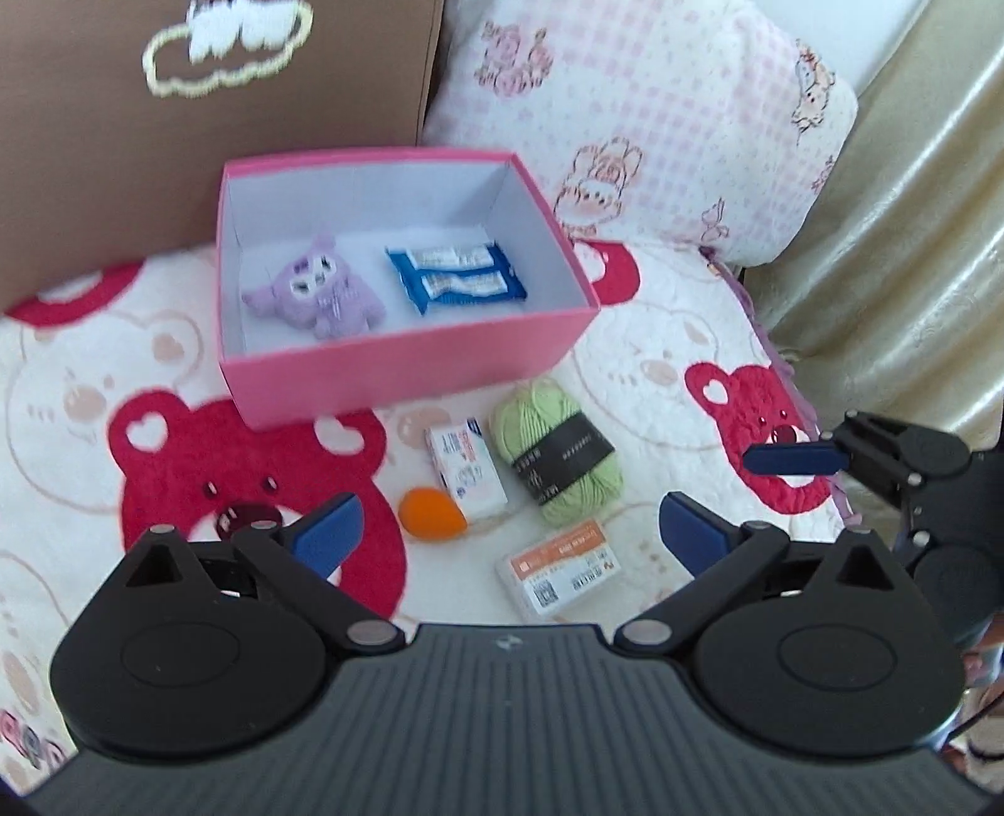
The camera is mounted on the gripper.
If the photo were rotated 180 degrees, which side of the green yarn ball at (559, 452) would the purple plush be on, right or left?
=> Right
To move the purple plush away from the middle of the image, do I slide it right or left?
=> Left
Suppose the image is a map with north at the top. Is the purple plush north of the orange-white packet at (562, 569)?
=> Yes
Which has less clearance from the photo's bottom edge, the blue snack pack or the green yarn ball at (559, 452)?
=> The green yarn ball
